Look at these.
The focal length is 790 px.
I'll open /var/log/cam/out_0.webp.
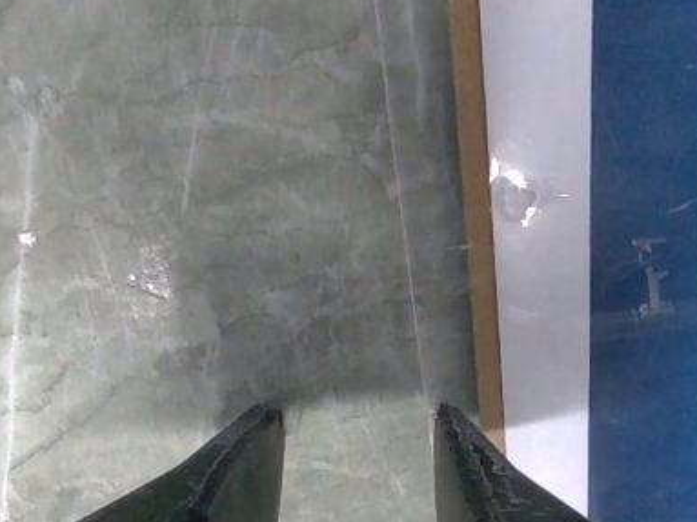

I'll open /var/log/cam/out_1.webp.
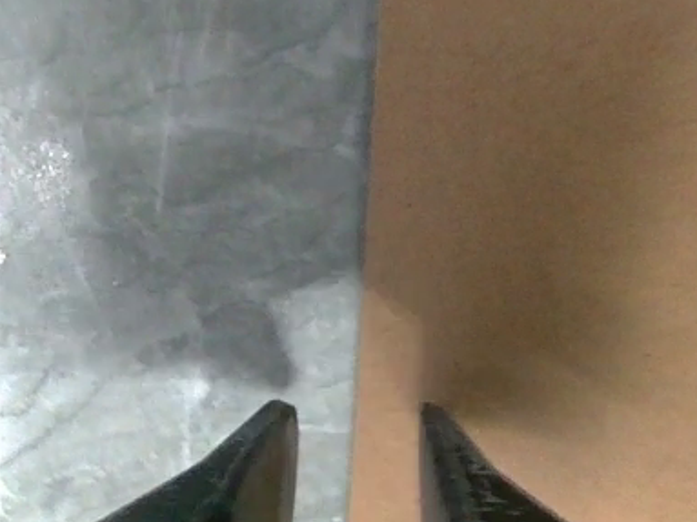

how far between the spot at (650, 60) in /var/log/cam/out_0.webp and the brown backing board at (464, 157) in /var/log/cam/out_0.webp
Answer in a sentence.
They're about 3.2 centimeters apart.

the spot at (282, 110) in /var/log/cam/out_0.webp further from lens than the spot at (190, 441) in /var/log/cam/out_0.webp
no

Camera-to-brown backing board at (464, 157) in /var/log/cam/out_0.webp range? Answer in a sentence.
The brown backing board at (464, 157) in /var/log/cam/out_0.webp sits about 13.0 centimeters away.

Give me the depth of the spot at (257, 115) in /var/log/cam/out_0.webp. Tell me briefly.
12.6 centimeters or so.

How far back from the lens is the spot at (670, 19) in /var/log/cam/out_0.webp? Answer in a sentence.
It's about 12.1 centimeters away.

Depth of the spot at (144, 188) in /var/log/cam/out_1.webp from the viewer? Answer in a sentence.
Its depth is about 12.7 centimeters.

